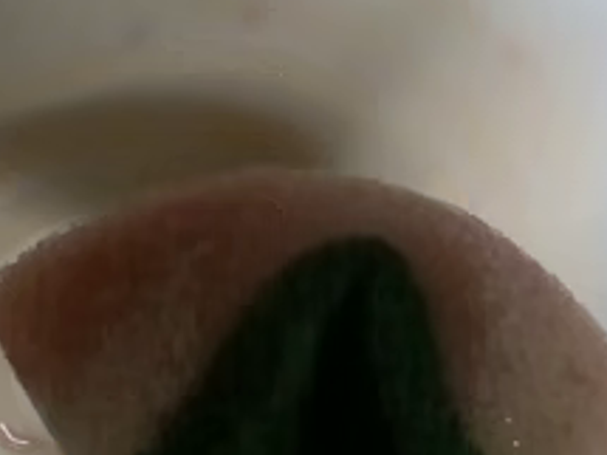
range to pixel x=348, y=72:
0.099 meters
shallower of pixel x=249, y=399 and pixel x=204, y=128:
pixel x=249, y=399
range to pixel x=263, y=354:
0.072 meters
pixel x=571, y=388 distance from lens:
0.081 meters
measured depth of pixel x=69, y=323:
0.083 meters
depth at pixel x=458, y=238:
0.083 meters
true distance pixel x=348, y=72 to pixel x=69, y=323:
0.040 meters
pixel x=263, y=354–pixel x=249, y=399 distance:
0.004 meters
